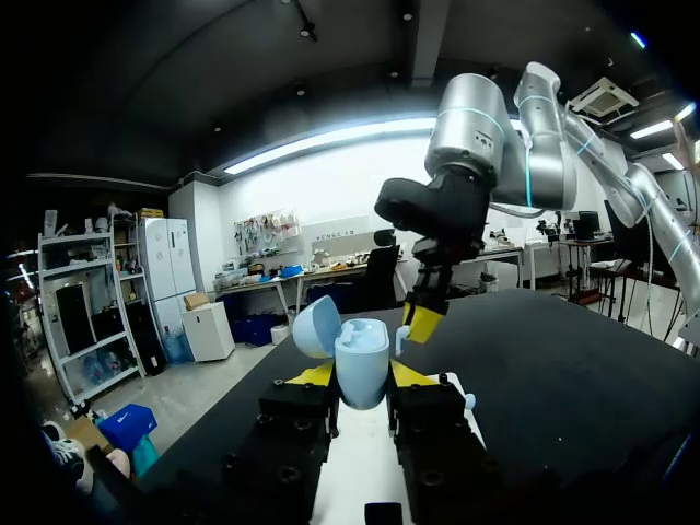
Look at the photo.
The spot at column 370, row 268 is how far from the camera? A rough figure will do. Tell me briefly.
=> 2.1 meters, roughly.
So which is further, the spot at column 347, row 201 or the light blue earbud case seen at column 361, row 362? Tell me briefly.
=> The spot at column 347, row 201 is the farther one.
Estimate depth: the spot at column 223, row 267. A rough figure will do. Tell me briefly.
=> Close to 3.1 meters.
Determine the additional camera distance of the spot at column 281, row 201 over the spot at column 499, row 249. A rough figure will do. Tell me briefly.
=> About 1.1 meters.
camera-to-spot at column 426, row 129 minus camera-to-spot at column 247, row 427? A rough figure will do. Tell me briefly.
=> 2.6 meters behind.
